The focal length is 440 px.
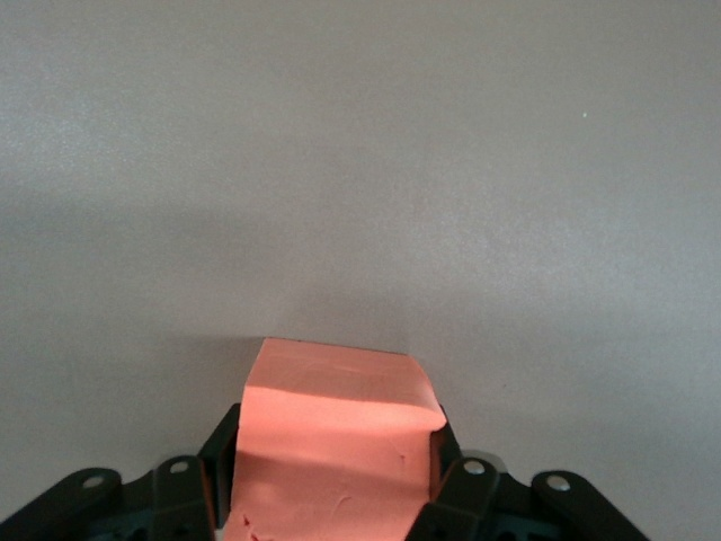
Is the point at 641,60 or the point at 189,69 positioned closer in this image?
the point at 189,69

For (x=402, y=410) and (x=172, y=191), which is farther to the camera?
(x=172, y=191)

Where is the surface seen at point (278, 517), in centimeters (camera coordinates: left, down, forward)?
(2.5, 7.1, 12.6)

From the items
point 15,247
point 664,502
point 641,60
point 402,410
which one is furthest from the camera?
point 664,502

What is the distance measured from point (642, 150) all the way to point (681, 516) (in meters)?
0.17

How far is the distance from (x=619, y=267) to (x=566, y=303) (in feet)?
0.10

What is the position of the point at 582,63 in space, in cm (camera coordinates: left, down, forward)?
(-9.1, -8.8, 17.9)

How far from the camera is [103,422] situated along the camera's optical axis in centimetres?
17.0

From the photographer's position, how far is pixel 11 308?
0.16 m

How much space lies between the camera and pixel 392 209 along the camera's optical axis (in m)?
0.18

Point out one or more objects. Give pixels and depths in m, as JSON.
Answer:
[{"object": "orange block", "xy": [332, 445], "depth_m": 0.129}]

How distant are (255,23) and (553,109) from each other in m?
0.12

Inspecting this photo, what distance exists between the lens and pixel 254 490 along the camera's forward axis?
126 millimetres

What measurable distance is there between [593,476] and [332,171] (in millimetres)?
178

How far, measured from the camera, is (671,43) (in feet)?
0.60

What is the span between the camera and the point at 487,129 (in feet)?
0.58

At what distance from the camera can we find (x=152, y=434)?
173 mm

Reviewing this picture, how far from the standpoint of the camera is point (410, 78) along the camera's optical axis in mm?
172
